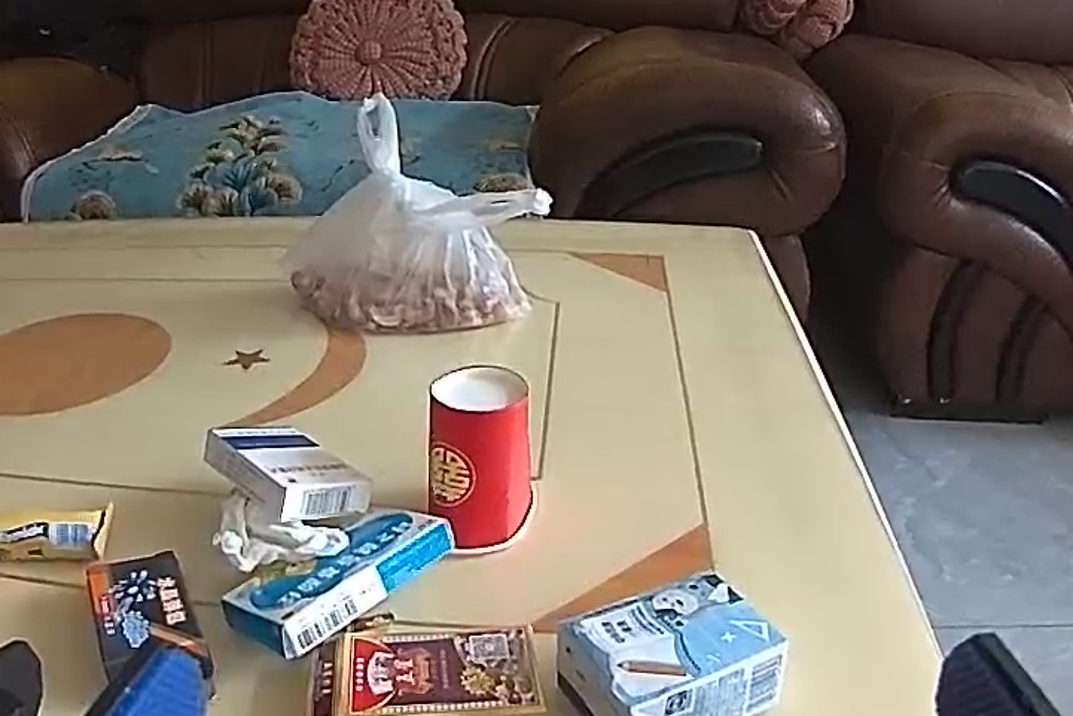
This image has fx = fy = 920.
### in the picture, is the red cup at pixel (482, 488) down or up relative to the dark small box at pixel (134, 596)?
Up.

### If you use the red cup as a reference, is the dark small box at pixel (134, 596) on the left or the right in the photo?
Left.

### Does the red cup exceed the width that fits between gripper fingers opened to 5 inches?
No.

